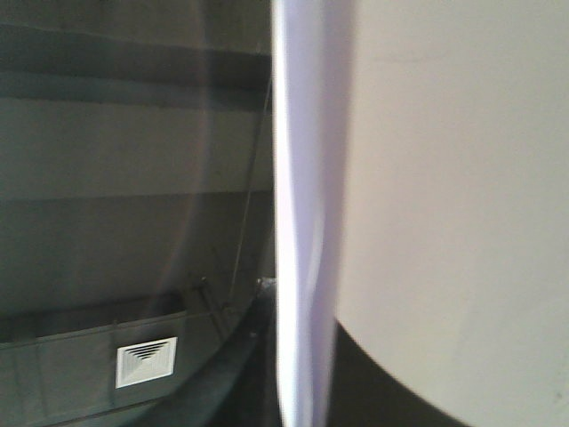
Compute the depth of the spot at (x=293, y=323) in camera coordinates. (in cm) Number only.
9.7
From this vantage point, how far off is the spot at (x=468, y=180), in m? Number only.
0.309
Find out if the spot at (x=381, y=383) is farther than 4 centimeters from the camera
yes
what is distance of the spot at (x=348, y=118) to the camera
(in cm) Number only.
37.7
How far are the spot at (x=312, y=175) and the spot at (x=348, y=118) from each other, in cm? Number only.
19.8
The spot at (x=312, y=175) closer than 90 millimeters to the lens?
no
